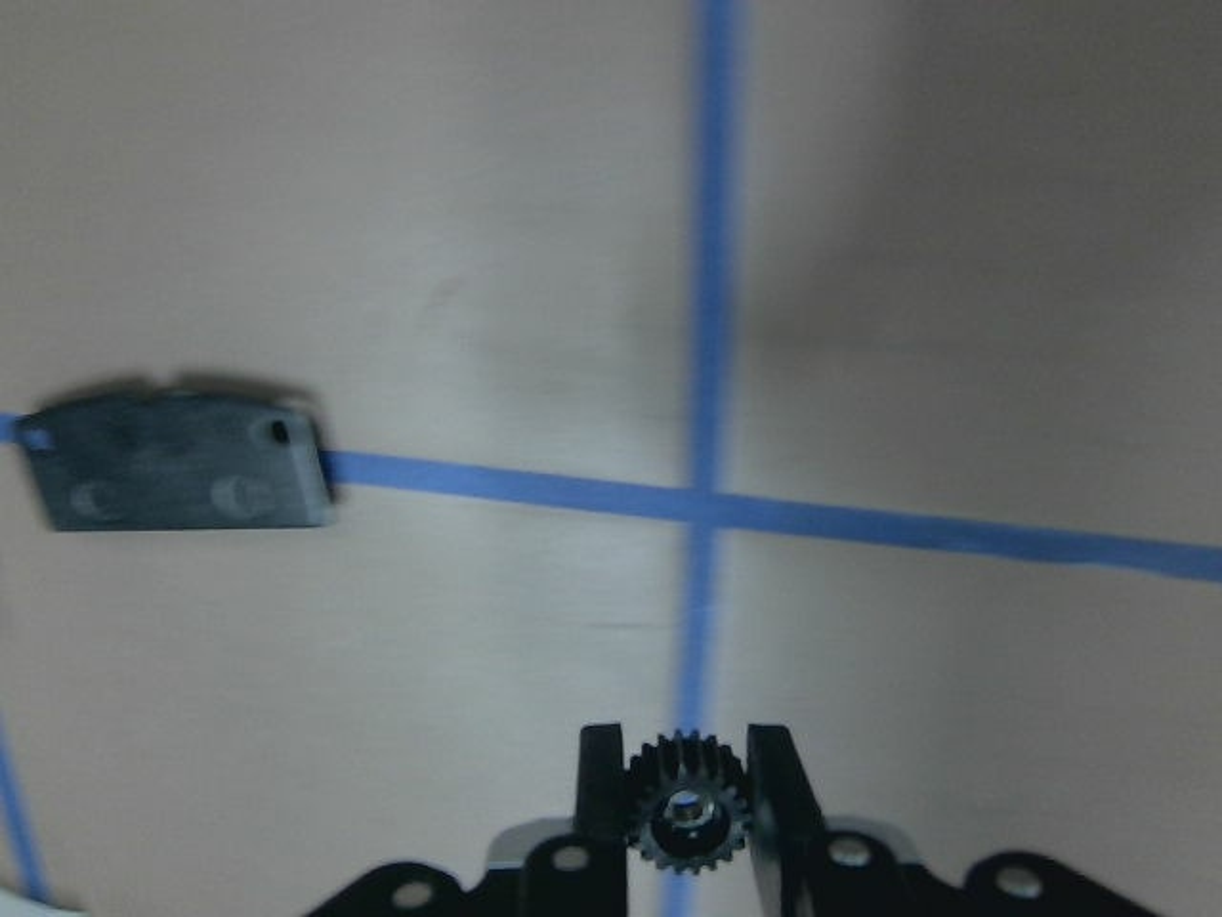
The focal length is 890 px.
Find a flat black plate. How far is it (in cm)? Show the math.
Position in the image: (182, 469)
Edges: (32, 464), (320, 459)
Size in the image = sqrt((320 - 32)**2 + (464 - 459)**2) = 288 px
True size ~ 8.4 cm
Distance = focal length * true size / size in the image = 890 * 8.4 / 288 = 26.0 cm
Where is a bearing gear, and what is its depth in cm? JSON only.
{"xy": [682, 830], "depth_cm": 12.3}
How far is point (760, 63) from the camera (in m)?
0.202
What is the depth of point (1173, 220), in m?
0.204
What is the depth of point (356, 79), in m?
0.214
